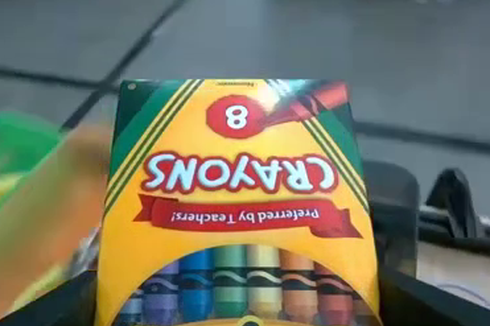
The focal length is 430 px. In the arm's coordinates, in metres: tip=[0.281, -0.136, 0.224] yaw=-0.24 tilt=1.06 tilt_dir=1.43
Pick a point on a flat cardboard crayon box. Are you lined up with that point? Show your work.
Flat cardboard crayon box: at (234, 250)
Spot straight below the gripper: (245, 293)
Error right in the picture ≈ -0.001 m
Error up in the picture ≈ 0.003 m
Picture right, in the arm's axes = (cos(yaw), sin(yaw)) = (cos(-0.24), sin(-0.24)) = (0.971, -0.238)
Picture up, in the arm's axes = (-sin(yaw), cos(yaw)) = (0.238, 0.971)
Move = error right × picture right + error up × picture up = -0.001 × (0.971, -0.238) + 0.003 × (0.238, 0.971) = (0.000, 0.003) m
Target = tip + move = (0.281, -0.136) + (0.000, 0.003) = (0.281, -0.133) m
Distance to move = √(0.000² + 0.003²) = 0.003 m
Lined up (within 0.02 m)? 0.003 < 0.02, so yes
